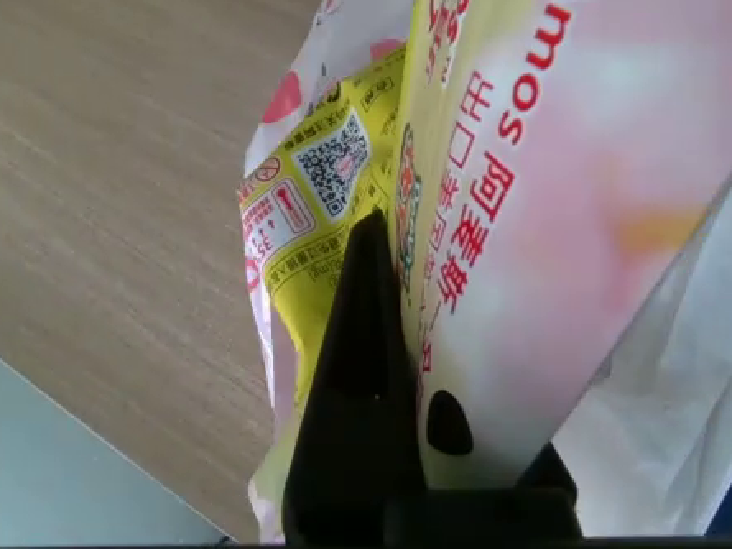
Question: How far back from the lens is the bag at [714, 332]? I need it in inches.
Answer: 10.0

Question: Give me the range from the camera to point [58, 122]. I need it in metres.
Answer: 0.334

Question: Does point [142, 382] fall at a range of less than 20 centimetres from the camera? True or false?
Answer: false

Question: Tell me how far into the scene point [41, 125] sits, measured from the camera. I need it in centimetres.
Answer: 33.6

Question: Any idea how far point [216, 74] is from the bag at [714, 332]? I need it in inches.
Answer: 11.9

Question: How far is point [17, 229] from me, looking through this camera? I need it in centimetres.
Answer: 33.1

